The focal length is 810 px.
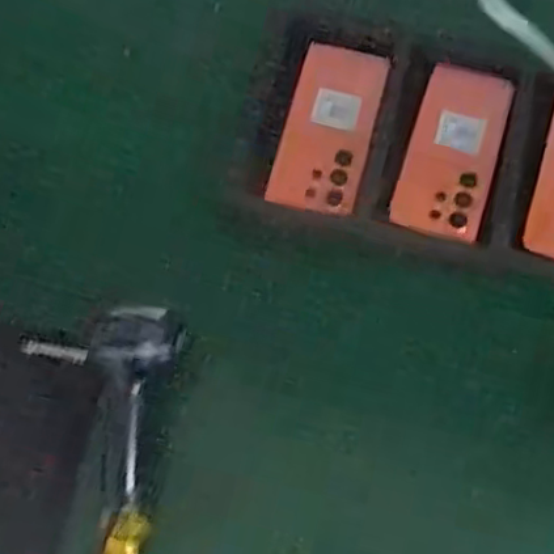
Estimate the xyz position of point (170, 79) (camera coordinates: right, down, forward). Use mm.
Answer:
(-90, -170, 704)

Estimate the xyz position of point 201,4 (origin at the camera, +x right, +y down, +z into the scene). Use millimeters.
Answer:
(-64, -233, 699)

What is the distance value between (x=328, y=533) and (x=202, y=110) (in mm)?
383

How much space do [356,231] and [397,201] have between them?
0.04 m

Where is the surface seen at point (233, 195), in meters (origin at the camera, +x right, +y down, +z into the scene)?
(-0.037, -0.070, 0.706)

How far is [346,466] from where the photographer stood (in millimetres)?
716

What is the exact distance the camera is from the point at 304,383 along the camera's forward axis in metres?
0.72

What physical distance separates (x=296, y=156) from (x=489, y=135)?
170 mm

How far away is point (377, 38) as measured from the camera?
2.401 feet

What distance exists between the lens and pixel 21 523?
0.68 metres

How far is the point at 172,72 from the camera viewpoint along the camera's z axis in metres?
0.70

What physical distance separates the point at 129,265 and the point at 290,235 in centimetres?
13.9

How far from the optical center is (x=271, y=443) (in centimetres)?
71.6

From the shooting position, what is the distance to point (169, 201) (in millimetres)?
707

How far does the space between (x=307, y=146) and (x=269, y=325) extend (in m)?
0.16

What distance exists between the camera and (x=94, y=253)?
698 millimetres

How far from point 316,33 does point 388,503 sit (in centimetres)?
42.2

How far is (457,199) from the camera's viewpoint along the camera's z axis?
680 mm
